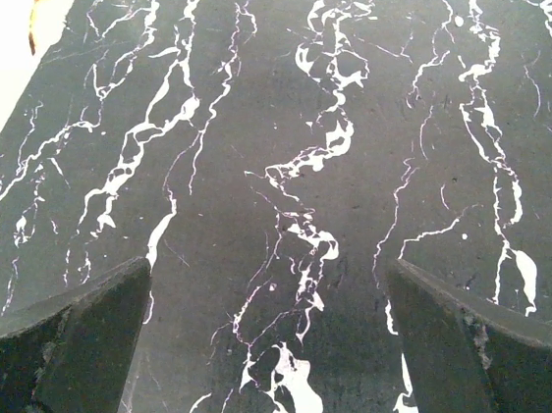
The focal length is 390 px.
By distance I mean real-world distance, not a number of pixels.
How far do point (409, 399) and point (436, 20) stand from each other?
25.7 centimetres

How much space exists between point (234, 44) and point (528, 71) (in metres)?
0.204

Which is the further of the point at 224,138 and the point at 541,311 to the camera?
the point at 224,138

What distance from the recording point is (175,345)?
19.3cm

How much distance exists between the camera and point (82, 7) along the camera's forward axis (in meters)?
0.342

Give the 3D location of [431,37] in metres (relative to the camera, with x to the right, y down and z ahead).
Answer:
(0.110, -0.120, 0.277)

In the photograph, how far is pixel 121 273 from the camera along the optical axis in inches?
4.87

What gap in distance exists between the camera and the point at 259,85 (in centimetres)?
27.3

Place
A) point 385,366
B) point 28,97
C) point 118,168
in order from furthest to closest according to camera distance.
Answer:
point 28,97 > point 118,168 > point 385,366

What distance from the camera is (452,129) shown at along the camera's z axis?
0.238 metres

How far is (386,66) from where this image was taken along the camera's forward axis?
0.269 meters

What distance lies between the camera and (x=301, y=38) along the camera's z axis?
0.291 m

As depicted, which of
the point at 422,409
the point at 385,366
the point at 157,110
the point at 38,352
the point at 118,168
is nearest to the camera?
the point at 38,352

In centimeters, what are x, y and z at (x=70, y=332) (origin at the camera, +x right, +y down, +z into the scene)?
(-4.9, 3.0, 9.0)

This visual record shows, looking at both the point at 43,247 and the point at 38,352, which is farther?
the point at 43,247

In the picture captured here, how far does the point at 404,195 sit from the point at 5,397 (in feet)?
0.656

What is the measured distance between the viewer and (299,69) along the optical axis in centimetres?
27.6

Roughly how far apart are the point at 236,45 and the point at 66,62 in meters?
0.139

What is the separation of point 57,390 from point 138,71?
26.1cm

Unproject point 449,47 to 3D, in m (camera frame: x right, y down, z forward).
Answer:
(0.120, -0.110, 0.271)

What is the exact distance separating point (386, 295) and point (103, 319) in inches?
5.40

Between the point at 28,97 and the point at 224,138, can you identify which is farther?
the point at 28,97

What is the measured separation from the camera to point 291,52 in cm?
28.5
